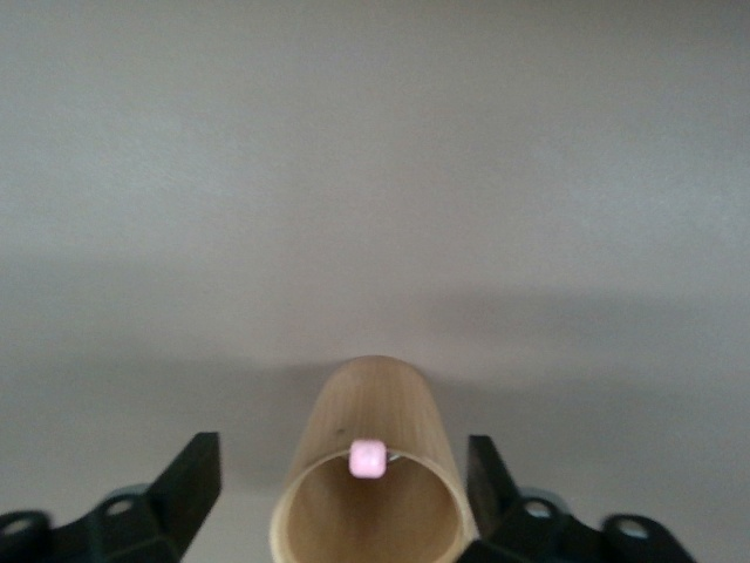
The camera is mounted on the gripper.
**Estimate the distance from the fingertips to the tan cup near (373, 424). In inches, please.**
1.6 inches

